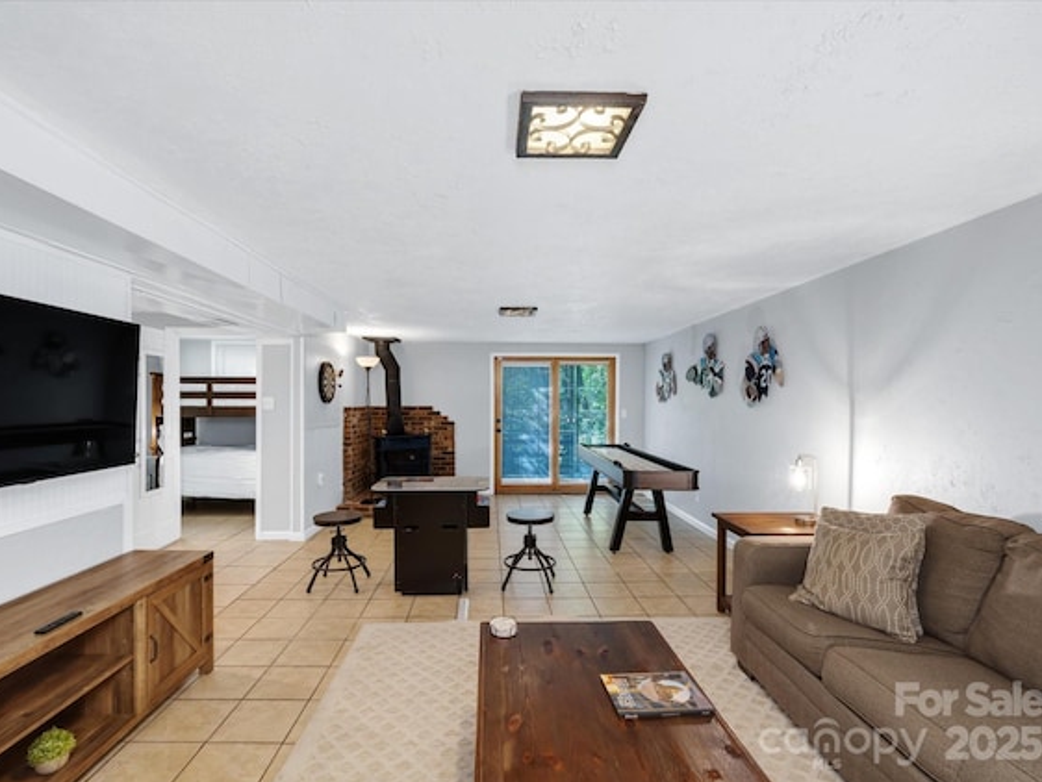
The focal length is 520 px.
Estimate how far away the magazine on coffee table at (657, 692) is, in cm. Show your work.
Opposite edges: (600, 675), (714, 711)
Actual span ≈ 40.9 cm
Span in pixels = √((714 - 600)² + (711 - 675)²) = 120 px
Depth = focal length × actual span / span in pixels = 520 × 40.9 / 120 = 177.2 cm
